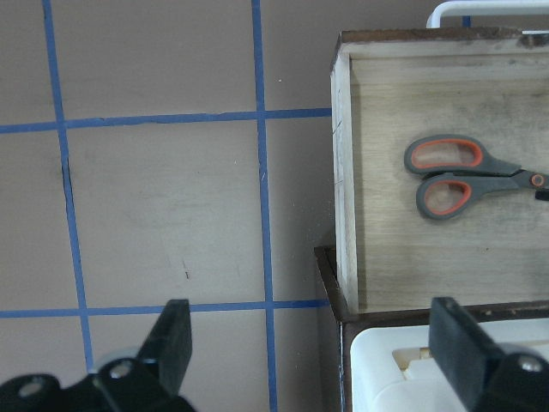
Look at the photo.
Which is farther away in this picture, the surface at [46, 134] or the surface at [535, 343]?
surface at [46, 134]
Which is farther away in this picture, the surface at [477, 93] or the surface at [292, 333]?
surface at [292, 333]
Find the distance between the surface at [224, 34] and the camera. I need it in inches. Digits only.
18.0
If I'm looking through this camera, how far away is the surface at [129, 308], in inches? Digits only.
20.0
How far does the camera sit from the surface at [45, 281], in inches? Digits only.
19.8
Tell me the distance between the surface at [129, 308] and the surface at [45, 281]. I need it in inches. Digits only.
4.4
